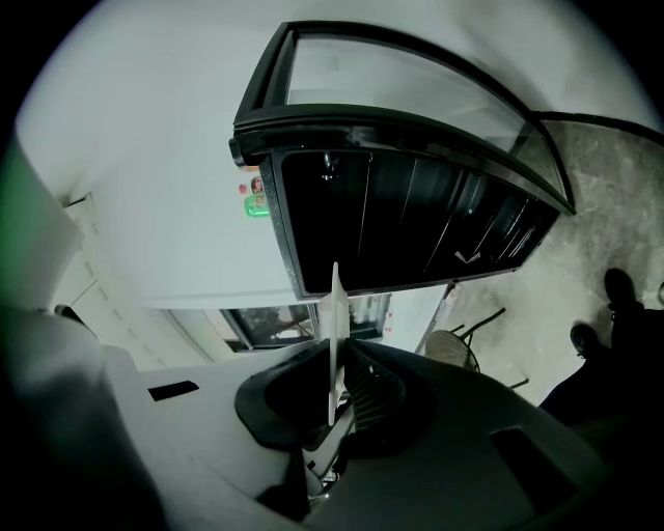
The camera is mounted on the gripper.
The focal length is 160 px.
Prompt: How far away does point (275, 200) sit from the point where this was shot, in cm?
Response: Close to 21.8 centimetres.

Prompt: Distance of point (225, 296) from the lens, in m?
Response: 0.789 metres from the camera.

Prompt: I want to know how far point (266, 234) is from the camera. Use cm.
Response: I'd say 62.8 centimetres.

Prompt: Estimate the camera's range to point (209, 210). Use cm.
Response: The depth is 50.3 centimetres.

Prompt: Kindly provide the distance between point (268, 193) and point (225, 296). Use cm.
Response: ~85.3 centimetres

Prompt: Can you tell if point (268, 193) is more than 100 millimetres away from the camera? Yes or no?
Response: yes

